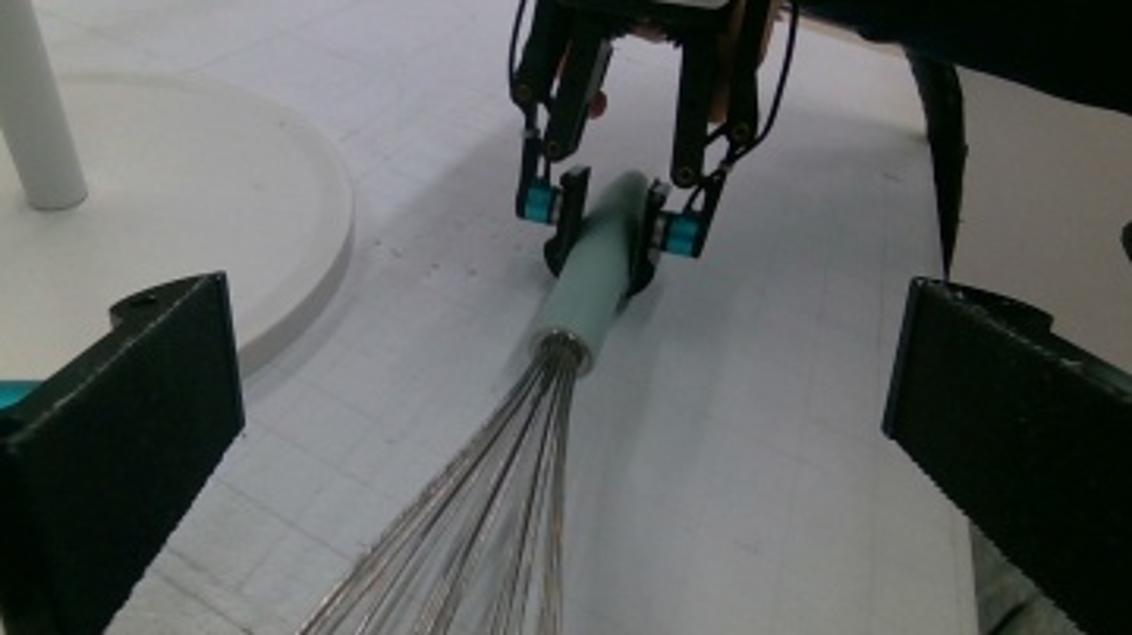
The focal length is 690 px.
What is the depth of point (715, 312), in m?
0.268
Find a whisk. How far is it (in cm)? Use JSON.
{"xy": [457, 573], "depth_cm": 17.0}
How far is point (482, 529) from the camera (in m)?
0.180
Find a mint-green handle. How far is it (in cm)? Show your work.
Position in the image: (580, 309)
Opposite edges: (569, 253), (628, 282)
Size in the image = sqrt((628 - 569)^2 + (282 - 253)^2) = 66 px
Real size ≈ 2.3 cm
Distance from the camera = focal length * real size / size in the image = 690 * 2.3 / 66 = 24.0 cm
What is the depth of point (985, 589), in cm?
19.5
